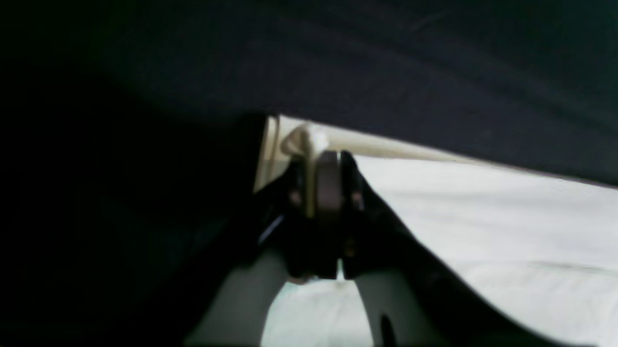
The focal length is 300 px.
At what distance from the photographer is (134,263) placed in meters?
0.17

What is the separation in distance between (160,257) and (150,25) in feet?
0.42

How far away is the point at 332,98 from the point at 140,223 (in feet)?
0.44

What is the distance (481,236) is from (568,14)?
0.548 ft

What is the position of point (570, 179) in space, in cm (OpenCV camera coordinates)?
(19.7, 0.5, 21.9)

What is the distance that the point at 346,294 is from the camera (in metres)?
0.19

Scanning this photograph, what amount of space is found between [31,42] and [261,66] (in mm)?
114

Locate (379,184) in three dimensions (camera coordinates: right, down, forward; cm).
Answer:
(4.5, 0.7, 19.0)

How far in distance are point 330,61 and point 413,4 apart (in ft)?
0.21

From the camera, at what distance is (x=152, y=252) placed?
0.17 m

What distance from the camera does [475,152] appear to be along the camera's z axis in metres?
0.20

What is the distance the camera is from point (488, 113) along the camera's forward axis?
0.20 meters

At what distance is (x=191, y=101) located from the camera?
172 millimetres

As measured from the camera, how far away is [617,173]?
225 millimetres

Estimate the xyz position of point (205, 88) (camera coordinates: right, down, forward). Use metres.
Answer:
(-0.058, -0.047, 0.172)

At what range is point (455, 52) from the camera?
195mm

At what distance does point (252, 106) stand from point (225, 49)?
33 mm

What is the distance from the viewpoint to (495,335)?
4.8 centimetres
